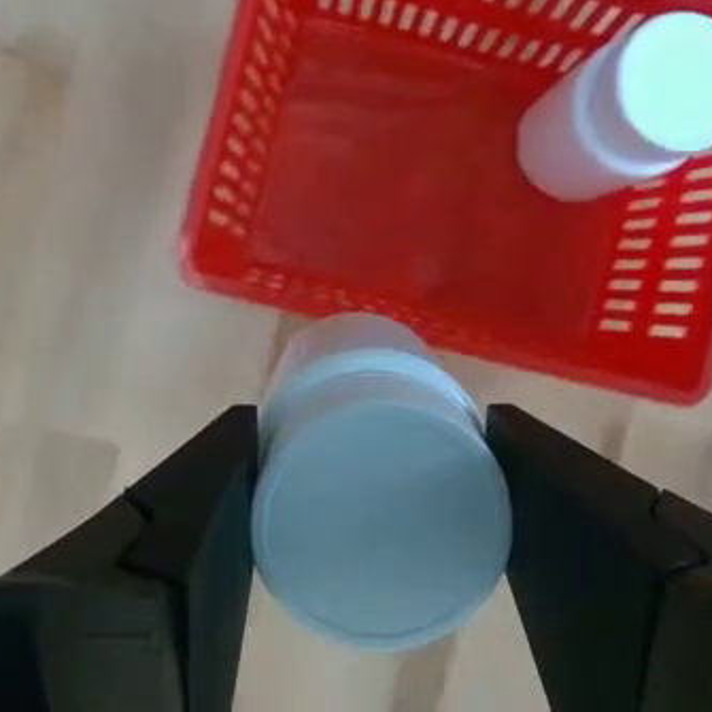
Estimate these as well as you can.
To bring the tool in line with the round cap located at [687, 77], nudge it right.
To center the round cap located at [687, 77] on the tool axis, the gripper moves 8 cm to the right and 5 cm up.
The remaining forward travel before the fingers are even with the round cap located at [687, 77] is 9 cm.
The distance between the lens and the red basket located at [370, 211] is 24 cm.
